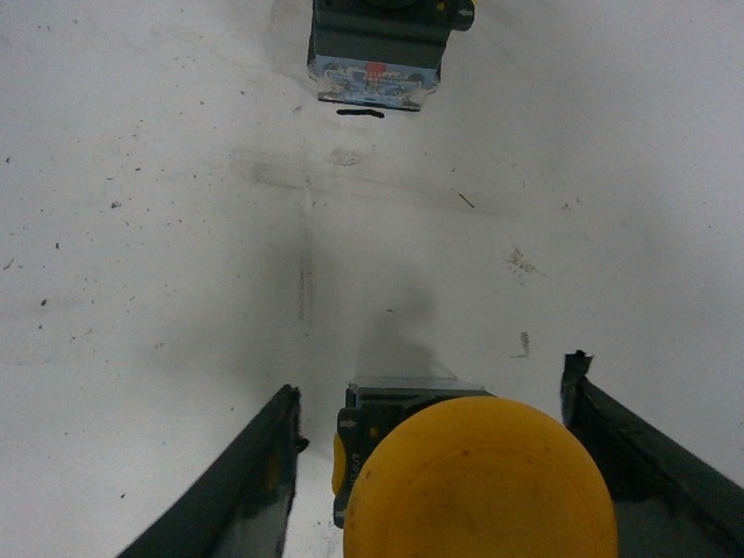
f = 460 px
the yellow button located at (479, 478) sideways correction (metres; count right as positive) = 0.007
